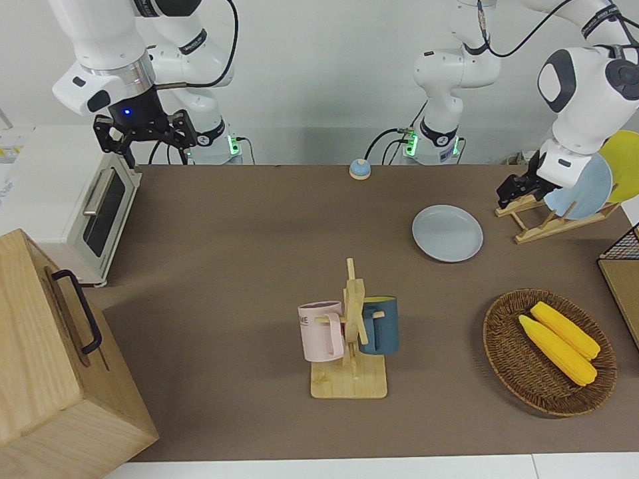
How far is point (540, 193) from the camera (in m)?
0.902
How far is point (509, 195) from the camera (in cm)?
83.5
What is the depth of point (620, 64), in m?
0.615
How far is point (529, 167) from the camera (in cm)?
80.8
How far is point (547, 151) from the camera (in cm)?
72.6
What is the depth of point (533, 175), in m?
0.800
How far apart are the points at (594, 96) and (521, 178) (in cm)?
21.4
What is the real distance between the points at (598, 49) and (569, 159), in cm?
18.4
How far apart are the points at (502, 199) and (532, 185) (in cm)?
6.3
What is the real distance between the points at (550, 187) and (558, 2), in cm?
35.0
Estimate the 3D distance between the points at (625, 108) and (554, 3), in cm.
29.1
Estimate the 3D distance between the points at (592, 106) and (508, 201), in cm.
26.1
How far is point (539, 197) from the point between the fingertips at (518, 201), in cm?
4.5
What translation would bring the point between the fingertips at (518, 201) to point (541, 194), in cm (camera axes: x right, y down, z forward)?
4.5, -1.5, -1.2
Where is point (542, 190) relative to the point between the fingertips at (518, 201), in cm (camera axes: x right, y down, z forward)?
4.3, -2.3, -1.8
